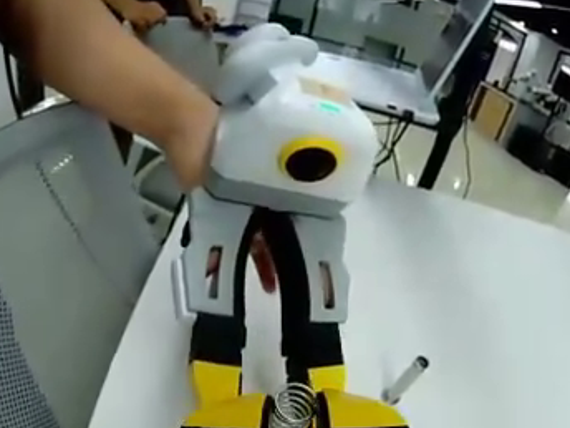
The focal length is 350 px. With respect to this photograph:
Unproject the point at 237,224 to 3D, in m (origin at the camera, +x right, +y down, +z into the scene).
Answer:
(-0.023, 0.005, 0.171)

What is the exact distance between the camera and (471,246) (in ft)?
1.601

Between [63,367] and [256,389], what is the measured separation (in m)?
0.151

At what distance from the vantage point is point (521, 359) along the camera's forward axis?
30.9 cm

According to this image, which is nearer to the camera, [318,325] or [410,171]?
[318,325]

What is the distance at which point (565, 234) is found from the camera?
24.89 inches

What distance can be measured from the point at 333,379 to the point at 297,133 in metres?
0.116

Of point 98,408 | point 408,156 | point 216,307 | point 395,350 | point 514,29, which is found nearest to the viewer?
point 216,307

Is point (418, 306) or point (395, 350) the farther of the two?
point (418, 306)

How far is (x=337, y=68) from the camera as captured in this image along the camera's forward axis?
607mm

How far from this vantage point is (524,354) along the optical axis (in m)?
0.317

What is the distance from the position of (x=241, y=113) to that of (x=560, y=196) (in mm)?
4889

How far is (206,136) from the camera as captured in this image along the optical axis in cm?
20.7

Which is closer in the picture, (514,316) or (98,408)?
(98,408)

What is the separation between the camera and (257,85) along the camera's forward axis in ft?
0.485

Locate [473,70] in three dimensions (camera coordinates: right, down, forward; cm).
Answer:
(35.8, -28.1, 56.4)

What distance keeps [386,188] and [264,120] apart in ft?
1.578

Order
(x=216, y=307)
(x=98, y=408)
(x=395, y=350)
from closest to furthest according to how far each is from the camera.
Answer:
(x=216, y=307), (x=98, y=408), (x=395, y=350)

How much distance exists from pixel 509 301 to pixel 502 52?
6126 mm

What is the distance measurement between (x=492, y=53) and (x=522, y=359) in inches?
234.41

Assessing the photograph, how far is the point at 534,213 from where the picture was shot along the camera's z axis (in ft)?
8.914

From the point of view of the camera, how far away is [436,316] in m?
0.348

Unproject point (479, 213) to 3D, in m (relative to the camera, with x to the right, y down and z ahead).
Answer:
(0.369, -0.007, 0.595)
